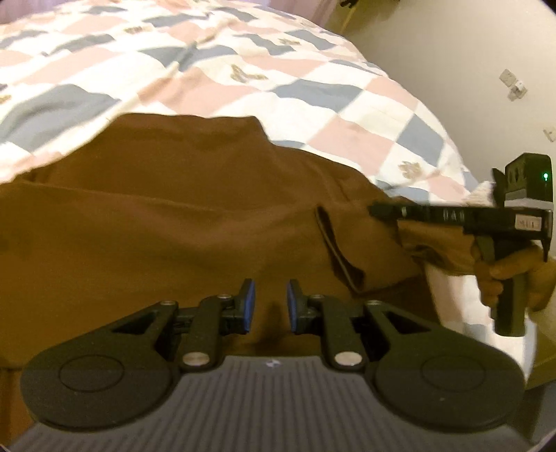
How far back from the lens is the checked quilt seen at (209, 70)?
About 34.7 centimetres.

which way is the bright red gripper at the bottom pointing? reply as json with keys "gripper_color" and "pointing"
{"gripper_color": "black, not bright red", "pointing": "up, away from the camera"}

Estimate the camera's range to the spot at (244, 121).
That's 28.4 centimetres.

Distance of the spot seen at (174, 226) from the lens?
Estimated at 16.6 centimetres.

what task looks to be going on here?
folding or spreading out a brown cloth on a bed

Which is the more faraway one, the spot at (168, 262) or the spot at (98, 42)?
That would be the spot at (98, 42).

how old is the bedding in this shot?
Can't tell the bedding's age from a photo.

